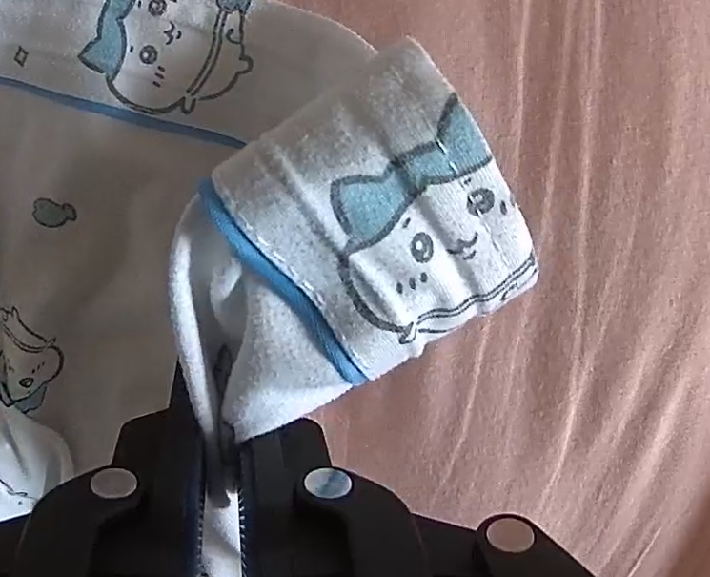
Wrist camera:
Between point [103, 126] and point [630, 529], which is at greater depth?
Point [630, 529].
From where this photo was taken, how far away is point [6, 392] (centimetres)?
22.6cm.
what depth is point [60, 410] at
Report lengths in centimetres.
23.1cm.
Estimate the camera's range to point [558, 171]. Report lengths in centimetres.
19.6cm.
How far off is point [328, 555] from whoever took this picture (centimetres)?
7.4cm.
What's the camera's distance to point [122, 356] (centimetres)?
21.9cm.
